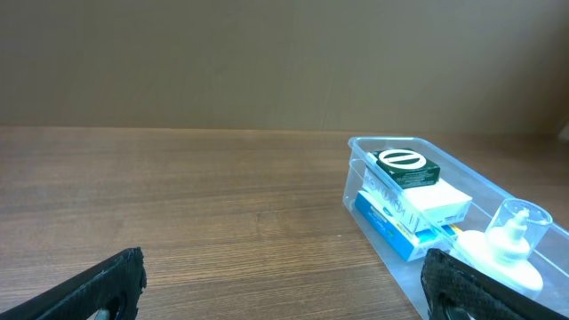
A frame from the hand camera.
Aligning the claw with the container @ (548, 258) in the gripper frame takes 25 centimeters to the right and 13 centimeters down.
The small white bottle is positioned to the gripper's right.
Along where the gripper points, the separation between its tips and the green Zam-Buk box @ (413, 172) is 23 centimeters.
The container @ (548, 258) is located 31 centimeters from the end effector's fingertips.
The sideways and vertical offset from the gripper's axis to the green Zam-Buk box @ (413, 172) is 15 centimeters to the right and 9 centimeters down.
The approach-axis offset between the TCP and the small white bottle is 9 centimeters.
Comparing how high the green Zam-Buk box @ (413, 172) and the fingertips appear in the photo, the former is higher.
